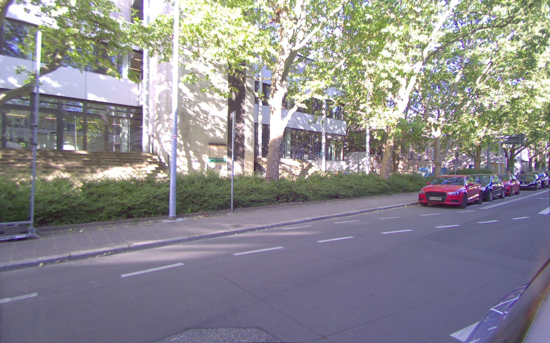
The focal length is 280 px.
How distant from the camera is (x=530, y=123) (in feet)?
108

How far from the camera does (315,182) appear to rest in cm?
1322

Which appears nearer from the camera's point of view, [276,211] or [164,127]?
[276,211]

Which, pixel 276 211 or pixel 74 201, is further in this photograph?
pixel 276 211

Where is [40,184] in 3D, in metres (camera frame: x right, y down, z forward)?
(-5.81, 0.39, 7.15)

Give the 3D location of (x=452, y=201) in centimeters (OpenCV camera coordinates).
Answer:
(759, 133, 1191)

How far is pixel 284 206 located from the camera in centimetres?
1070

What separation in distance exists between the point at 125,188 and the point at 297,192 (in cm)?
619

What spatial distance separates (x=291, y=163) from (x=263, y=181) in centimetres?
1137

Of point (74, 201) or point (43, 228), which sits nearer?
point (43, 228)

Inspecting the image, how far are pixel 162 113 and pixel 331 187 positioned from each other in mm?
10475

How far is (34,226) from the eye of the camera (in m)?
6.17

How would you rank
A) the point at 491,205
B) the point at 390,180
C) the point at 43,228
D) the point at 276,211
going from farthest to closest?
the point at 390,180, the point at 491,205, the point at 276,211, the point at 43,228

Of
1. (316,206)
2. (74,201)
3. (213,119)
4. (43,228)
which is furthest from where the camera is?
(213,119)

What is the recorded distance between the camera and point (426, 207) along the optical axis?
1209 cm

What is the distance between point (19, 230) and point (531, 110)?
119ft

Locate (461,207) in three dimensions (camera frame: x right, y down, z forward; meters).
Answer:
(8.06, 1.59, 12.04)

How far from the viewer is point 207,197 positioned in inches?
361

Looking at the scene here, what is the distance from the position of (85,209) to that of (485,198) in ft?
61.2

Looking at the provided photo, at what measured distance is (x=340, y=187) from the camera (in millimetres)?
13917

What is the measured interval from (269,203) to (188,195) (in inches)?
118

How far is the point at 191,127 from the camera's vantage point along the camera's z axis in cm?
1697

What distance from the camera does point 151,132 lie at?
56.5ft
